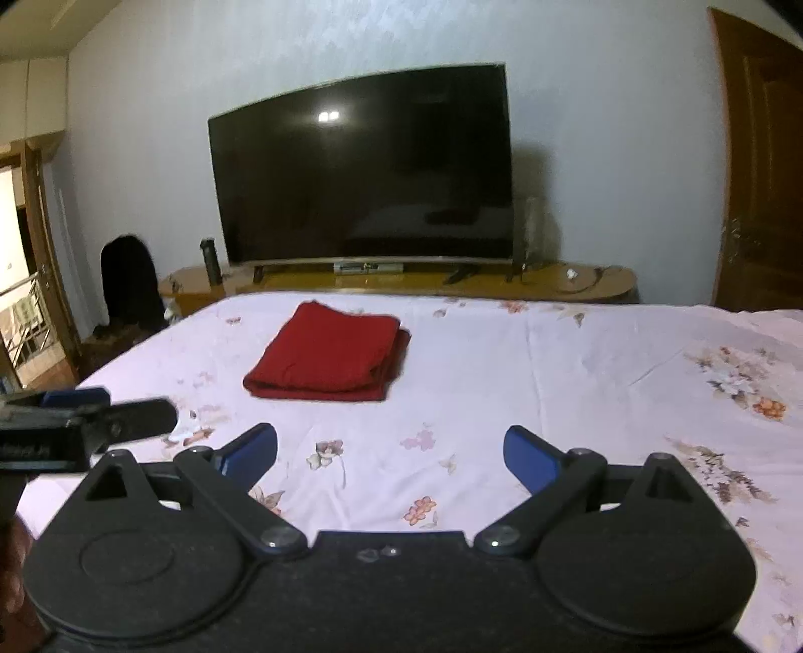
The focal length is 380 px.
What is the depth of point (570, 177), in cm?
125.8
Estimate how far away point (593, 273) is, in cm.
125.9
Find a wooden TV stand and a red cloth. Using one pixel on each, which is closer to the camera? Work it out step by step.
Wooden TV stand: pixel (188, 284), depth: about 158.0 cm
Red cloth: pixel (324, 354), depth: about 61.2 cm
Depths: 61.2 < 158.0
Closer to the camera: red cloth
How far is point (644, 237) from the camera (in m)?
1.26
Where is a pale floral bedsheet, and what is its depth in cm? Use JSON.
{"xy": [701, 384], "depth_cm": 47.9}
